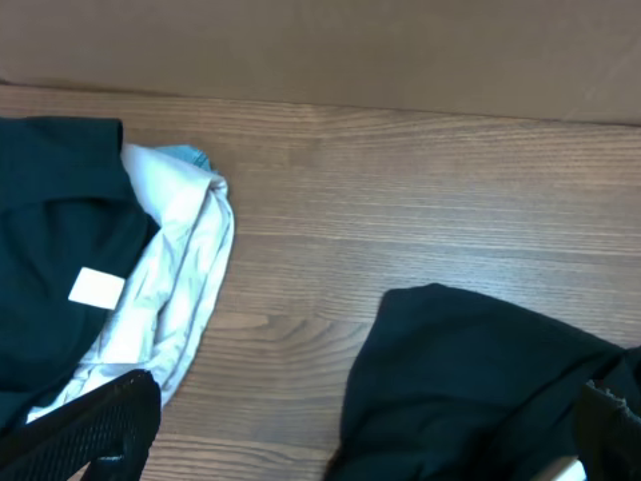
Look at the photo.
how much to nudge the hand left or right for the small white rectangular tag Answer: Left by 21.6 centimetres
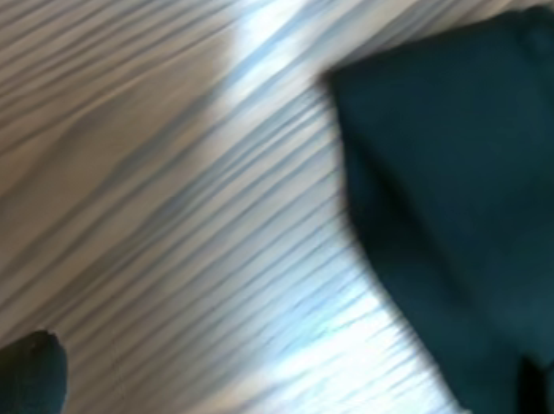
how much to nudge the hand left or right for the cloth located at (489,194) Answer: Right by 5.7 centimetres
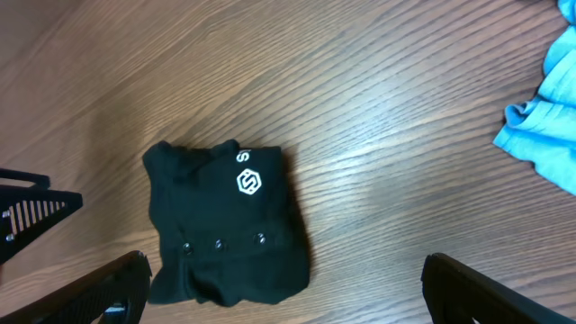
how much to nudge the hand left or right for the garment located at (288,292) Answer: Right by 0.2 centimetres
